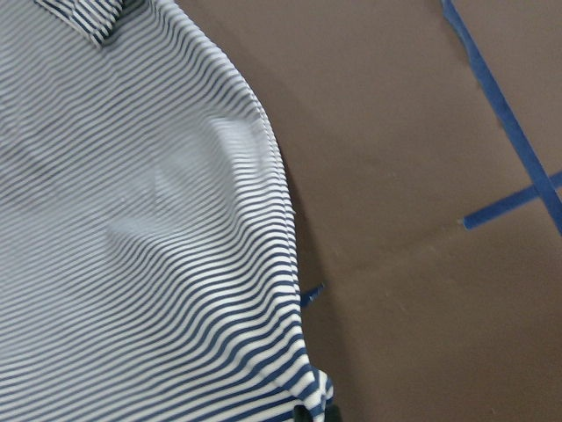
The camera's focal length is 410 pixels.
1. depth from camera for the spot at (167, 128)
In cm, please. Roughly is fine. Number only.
32
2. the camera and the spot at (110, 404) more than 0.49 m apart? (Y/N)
N.
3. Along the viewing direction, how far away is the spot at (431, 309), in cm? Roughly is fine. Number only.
31
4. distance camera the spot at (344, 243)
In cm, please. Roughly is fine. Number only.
32
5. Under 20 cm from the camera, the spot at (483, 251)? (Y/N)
N.
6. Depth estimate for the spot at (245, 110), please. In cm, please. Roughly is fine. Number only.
29
